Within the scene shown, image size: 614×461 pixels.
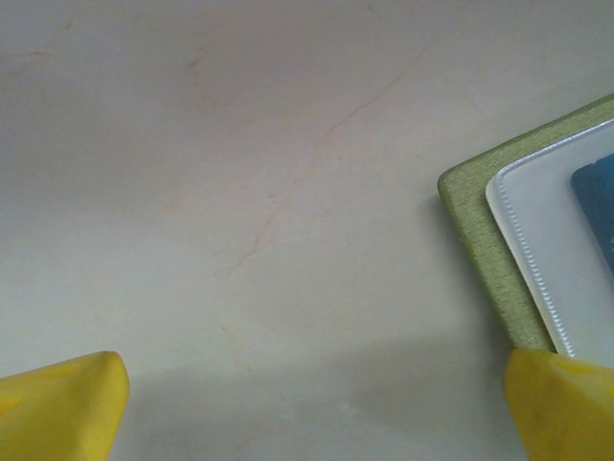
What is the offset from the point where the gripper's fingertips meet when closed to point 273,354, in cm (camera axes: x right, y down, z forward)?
(-1.2, 0.2, 1.8)

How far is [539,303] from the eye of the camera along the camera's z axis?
0.329 feet

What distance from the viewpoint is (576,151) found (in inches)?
3.81

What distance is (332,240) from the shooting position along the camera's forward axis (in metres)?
0.107

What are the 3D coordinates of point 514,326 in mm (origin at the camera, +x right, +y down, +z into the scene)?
(56, 26, 101)

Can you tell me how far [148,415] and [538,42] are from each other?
0.510ft

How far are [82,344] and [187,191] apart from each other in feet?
0.200

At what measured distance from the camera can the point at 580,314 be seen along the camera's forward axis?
9.9cm

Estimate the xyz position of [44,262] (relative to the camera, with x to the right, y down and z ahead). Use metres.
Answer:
(-0.085, 0.011, 0.120)

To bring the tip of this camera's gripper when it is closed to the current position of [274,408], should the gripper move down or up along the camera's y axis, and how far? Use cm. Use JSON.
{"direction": "down", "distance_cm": 1.9}

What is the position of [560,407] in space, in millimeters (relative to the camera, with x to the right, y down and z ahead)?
(50, 35, 73)

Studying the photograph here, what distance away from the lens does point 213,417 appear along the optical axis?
0.379ft

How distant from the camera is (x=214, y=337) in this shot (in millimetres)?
114

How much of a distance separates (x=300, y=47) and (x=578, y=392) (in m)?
0.103

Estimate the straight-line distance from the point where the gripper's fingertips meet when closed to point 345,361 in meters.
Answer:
0.018

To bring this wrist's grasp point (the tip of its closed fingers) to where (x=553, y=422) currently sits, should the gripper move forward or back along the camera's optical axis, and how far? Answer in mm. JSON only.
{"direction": "back", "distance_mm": 18}

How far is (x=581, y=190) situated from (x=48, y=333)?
0.162m

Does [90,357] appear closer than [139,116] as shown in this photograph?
Yes

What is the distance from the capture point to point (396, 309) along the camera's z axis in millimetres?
106

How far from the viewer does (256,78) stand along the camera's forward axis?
10.7 centimetres

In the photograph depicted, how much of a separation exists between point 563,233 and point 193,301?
0.346 ft

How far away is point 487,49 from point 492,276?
60mm

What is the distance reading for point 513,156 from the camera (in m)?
0.099

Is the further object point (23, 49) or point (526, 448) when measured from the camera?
point (23, 49)
